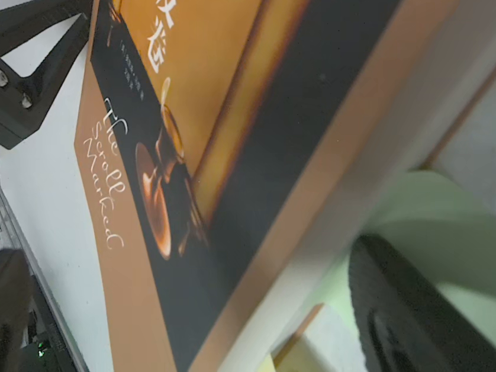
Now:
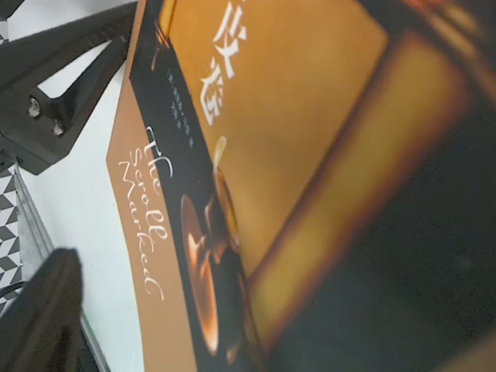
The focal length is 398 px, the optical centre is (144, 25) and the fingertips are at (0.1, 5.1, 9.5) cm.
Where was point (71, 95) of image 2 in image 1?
[39, 74]
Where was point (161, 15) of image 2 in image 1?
out of view
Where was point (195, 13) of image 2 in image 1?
out of view
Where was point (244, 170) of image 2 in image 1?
[185, 96]
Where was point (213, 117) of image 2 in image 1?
[159, 65]
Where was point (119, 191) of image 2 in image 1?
[84, 169]
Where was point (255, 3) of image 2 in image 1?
out of view
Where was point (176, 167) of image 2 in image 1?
[130, 123]
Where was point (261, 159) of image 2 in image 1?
[197, 80]
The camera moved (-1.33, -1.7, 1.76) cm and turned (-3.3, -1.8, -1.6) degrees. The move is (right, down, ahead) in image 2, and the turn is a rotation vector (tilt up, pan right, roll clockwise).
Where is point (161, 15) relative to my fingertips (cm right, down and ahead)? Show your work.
Match in image 1: out of view, so can't triangulate
Depth by eye ≈ 15.2 cm
Right of the camera = (x - centre x) * depth / focal length = (161 - 144) * 15.2 / 398 = 0.6 cm
Down from the camera = (y - centre y) * depth / focal length = (15 - 25) * 15.2 / 398 = -0.4 cm
Offset = (right, down, depth) - fingertips = (0.6, -0.4, 15.2) - (0.1, 5.1, 9.5) = (0.5, -5.5, 5.7) cm
Would the fingertips close on that exact spot? no
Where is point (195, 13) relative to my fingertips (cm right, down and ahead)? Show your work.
Match in image 1: out of view, so can't triangulate
Depth by eye ≈ 13.0 cm
Right of the camera = (x - centre x) * depth / focal length = (195 - 144) * 13.0 / 398 = 1.7 cm
Down from the camera = (y - centre y) * depth / focal length = (13 - 25) * 13.0 / 398 = -0.4 cm
Offset = (right, down, depth) - fingertips = (1.7, -0.4, 13.0) - (0.1, 5.1, 9.5) = (1.6, -5.5, 3.5) cm
Would the fingertips close on that exact spot? no
